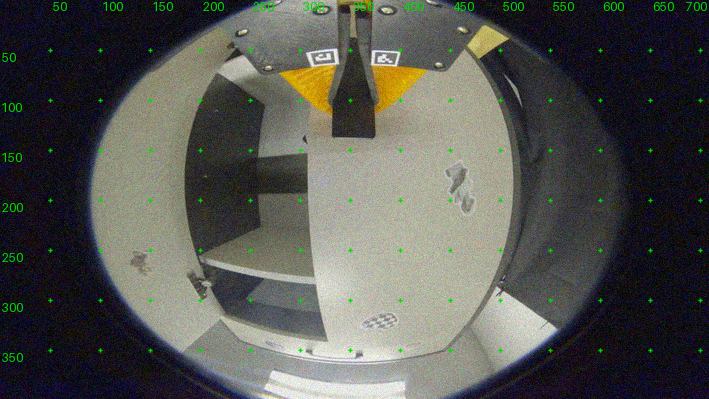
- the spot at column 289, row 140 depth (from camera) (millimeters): 410
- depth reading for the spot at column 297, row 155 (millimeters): 414
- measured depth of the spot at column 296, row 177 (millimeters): 413
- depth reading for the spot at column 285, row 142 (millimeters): 410
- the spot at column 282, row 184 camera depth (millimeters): 414
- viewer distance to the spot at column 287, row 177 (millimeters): 414
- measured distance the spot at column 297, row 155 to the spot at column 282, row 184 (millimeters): 90
